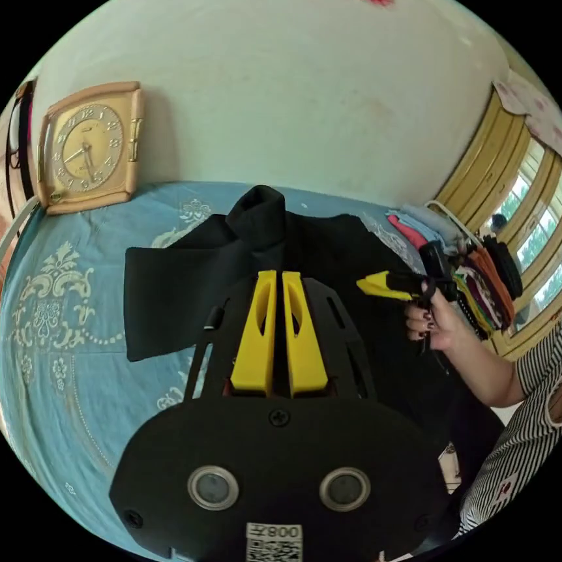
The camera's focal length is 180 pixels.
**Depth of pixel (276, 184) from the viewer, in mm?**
The camera is 728 millimetres from pixel (276, 184).

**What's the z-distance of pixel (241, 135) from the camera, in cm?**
Close to 51.1 centimetres.

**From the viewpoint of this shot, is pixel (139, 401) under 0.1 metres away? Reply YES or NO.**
NO

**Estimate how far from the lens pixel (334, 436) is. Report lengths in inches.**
I'd say 1.6 inches.

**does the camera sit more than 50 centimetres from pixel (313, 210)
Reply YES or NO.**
YES

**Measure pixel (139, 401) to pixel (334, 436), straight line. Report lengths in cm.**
Best guess: 30.8 centimetres.

